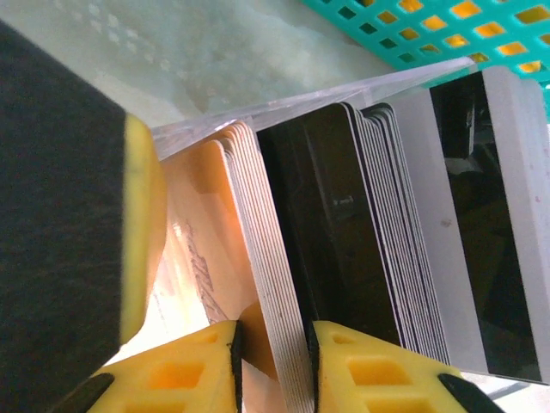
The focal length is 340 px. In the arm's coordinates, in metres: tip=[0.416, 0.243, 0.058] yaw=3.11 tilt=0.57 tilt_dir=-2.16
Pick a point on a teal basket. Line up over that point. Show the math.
Teal basket: at (411, 33)
Going straight down, the gripper lands at: (277, 338)
Offset right in the picture ~ 0.056 m
Offset up in the picture ~ 0.100 m
Picture right, in the arm's axes = (cos(yaw), sin(yaw)) = (cos(3.11), sin(3.11)) = (-1.000, 0.032)
Picture up, in the arm's axes = (-sin(yaw), cos(yaw)) = (-0.032, -1.000)
Move = offset right * picture right + offset up * picture up = 0.056 * (-1.000, 0.032) + 0.100 * (-0.032, -1.000) = (-0.059, -0.098) m
Goal = tip + move = (0.416, 0.243) + (-0.059, -0.098) = (0.357, 0.145) m
Distance to move = sqrt((-0.059)**2 + (-0.098)**2) = 0.114 m
Lined up to begin with (within 0.02 m)? 0.114 >= 0.02, so no
